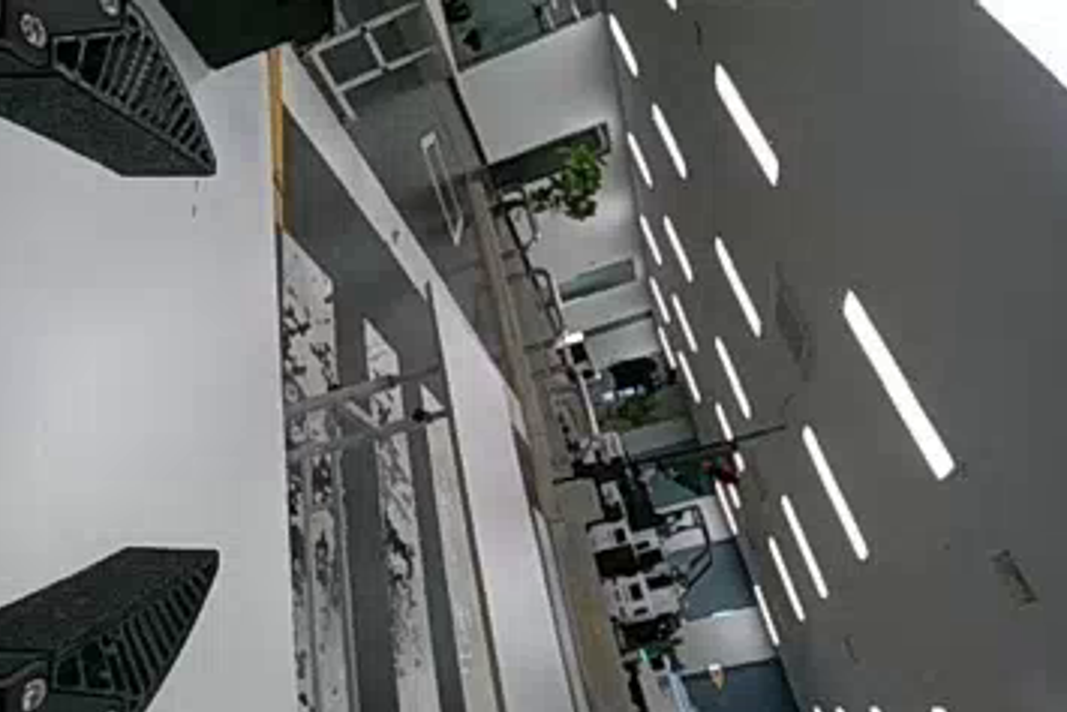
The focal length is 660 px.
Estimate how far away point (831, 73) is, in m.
3.811
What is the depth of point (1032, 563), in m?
3.178
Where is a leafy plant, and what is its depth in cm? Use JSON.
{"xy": [566, 196], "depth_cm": 920.4}
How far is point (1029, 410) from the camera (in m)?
2.837
